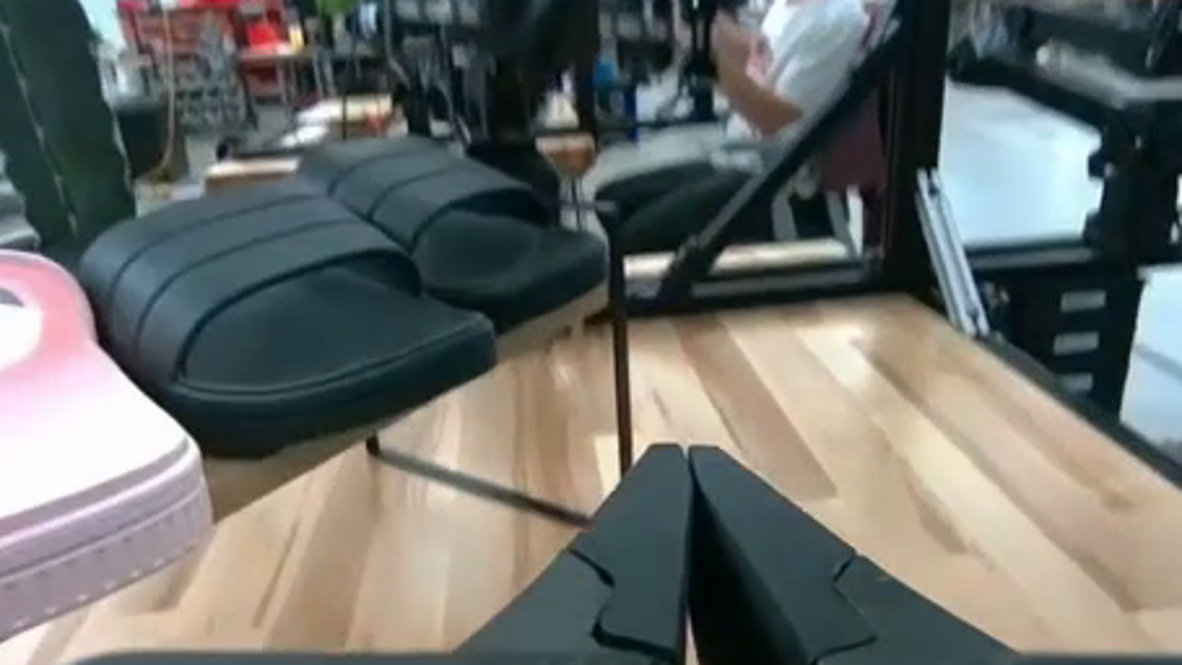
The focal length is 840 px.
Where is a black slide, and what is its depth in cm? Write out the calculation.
Pixel: (271, 323)
Opposite edges: (123, 368), (411, 264)
Apparent span = sqrt((411 - 123)^2 + (368 - 264)^2) = 306 px
True span: about 9.7 cm
Depth = focal length * true span / apparent span = 840 * 9.7 / 306 = 26.6 cm
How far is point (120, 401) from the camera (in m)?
0.229
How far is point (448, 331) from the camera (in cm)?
26.7
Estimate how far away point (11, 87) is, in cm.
51.3
